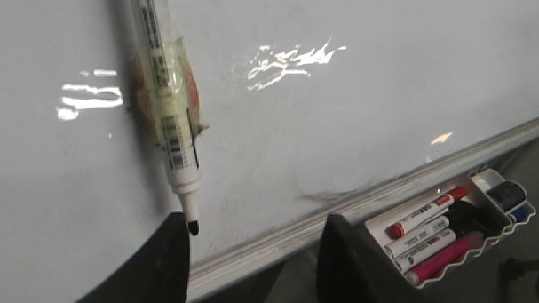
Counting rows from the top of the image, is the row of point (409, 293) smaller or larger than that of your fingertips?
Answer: larger
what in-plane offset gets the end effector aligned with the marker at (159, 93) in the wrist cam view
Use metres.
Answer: left 0.041, up 0.017
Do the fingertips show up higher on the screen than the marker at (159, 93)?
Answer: no
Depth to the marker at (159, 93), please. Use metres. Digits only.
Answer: 0.187
